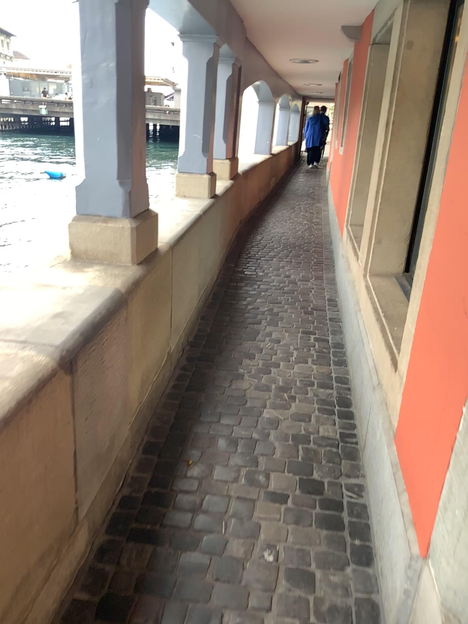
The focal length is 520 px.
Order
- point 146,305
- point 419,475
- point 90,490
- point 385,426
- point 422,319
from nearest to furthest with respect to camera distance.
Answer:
1. point 419,475
2. point 422,319
3. point 90,490
4. point 385,426
5. point 146,305

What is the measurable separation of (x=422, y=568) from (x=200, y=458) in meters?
1.08

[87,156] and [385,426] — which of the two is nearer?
[385,426]

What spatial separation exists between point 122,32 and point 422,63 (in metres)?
1.49

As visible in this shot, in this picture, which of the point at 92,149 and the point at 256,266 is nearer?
the point at 92,149

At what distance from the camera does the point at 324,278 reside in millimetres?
4445

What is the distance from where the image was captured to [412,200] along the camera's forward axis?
2594 mm

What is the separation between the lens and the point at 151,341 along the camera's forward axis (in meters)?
2.40

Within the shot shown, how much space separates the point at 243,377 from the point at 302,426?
52 centimetres

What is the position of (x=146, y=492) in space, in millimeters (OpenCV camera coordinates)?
(-322, 695, 1922)

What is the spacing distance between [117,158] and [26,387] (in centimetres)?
110

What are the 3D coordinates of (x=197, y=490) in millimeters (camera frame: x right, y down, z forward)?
(-133, 691, 1937)

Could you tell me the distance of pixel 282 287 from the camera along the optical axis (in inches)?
165

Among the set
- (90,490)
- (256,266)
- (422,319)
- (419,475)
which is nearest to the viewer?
(419,475)

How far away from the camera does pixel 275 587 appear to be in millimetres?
1554

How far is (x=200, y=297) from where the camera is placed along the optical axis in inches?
149

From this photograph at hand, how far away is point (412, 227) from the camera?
99.6 inches

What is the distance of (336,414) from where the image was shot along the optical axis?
248cm

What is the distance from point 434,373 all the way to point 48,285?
1.28 meters

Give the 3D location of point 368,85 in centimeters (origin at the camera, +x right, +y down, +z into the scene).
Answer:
(106, -172, 406)

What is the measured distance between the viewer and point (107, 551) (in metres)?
1.68

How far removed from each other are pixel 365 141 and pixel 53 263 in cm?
280

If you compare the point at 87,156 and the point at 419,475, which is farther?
the point at 87,156
